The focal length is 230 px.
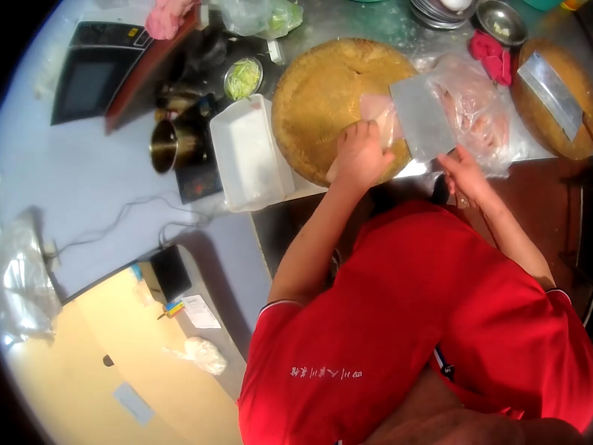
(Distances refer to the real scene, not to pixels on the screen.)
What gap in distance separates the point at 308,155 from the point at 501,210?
0.442 m

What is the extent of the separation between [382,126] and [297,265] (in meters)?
0.341

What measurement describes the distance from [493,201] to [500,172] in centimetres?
10.8

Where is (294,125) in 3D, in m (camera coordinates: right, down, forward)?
(-0.011, -0.246, 0.547)

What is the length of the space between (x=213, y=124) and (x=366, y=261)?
67.3 cm

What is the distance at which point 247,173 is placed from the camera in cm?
76.4

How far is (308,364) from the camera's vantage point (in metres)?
0.208

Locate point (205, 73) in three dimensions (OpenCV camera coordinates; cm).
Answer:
(-38.5, -58.4, 71.6)

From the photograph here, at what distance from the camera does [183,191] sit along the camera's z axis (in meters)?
0.878

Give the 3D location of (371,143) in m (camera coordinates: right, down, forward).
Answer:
(0.138, -0.149, 0.396)

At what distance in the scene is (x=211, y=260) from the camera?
2.812 ft

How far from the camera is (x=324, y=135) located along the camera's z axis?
52.1 cm

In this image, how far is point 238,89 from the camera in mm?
662

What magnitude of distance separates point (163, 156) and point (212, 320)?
0.609 meters

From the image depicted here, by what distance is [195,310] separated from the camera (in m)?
0.795

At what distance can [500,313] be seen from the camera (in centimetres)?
13.3

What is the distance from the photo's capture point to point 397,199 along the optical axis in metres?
1.296

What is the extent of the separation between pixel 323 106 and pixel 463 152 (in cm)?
34.1
